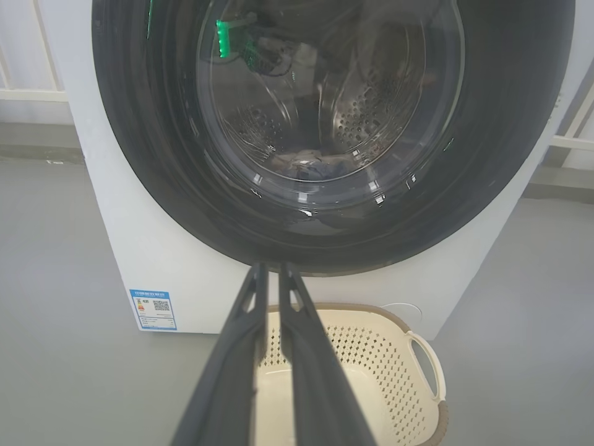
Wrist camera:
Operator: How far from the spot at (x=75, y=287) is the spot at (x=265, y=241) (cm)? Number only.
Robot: 52.7
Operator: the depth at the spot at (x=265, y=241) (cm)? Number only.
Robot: 39.4
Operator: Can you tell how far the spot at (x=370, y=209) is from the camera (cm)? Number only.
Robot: 39.5
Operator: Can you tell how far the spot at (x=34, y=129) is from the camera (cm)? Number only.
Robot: 107.7
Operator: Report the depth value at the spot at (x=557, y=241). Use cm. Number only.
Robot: 98.0
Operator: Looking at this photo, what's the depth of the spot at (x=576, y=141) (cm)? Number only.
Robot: 125.6
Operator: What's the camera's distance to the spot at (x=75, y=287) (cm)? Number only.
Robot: 63.5
